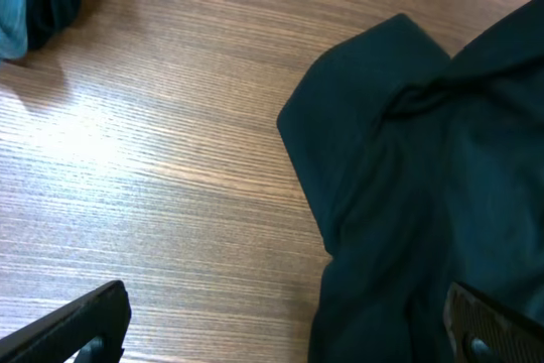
> Which side of the image centre has room free of the black garment at pixel (41, 21), left or right?
Right.
> Drag the dark soft knit garment at pixel (448, 150) horizontally toward the nearest side edge of the frame. Which of its sides is at the front, right or left?
Right.
